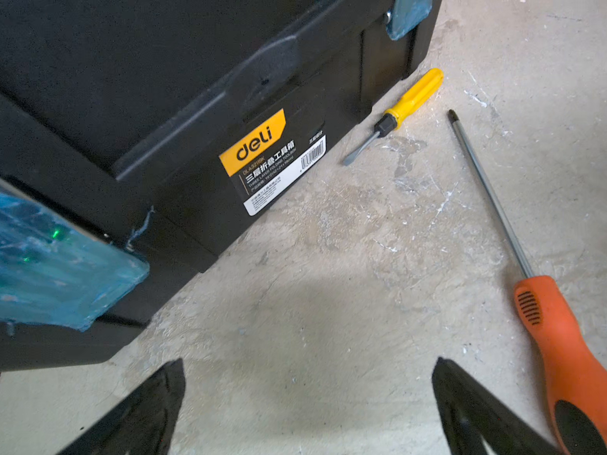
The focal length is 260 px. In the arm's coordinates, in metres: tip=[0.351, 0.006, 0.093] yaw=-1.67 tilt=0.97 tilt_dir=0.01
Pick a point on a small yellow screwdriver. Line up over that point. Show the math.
Small yellow screwdriver: pixel (398, 112)
Where the gripper would land: (332, 375)
Gap right in the picture ≈ 0.068 m
Gap up in the picture ≈ 0.189 m
Picture right, in the arm's axes = (cos(yaw), sin(yaw)) = (cos(-1.67), sin(-1.67)) = (-0.099, -0.995)
Picture up, in the arm's axes = (-sin(yaw), cos(yaw)) = (0.995, -0.099)
Move = gap right · picture right + gap up · picture up = 0.068 · (-0.099, -0.995) + 0.189 · (0.995, -0.099) = (0.181, -0.086) m
Target = tip + move = (0.351, 0.006) + (0.181, -0.086) = (0.532, -0.080) m
Distance to move = √(0.181² + (-0.086)²) = 0.200 m
Lined up to begin with (within 0.02 m)? 0.200 ≥ 0.02, so no
